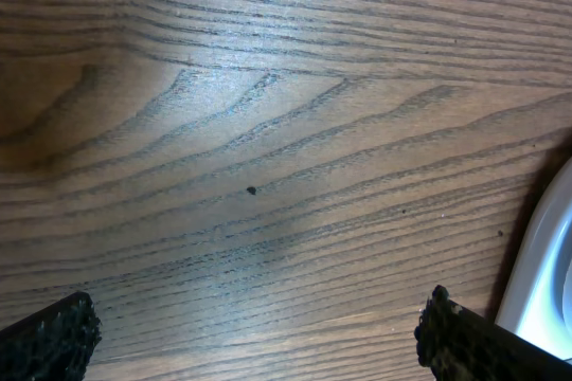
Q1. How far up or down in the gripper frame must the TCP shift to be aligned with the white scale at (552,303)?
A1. down 7.5 centimeters

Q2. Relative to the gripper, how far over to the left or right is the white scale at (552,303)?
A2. right 16.9 centimeters

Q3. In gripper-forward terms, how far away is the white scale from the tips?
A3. approximately 8.1 centimeters

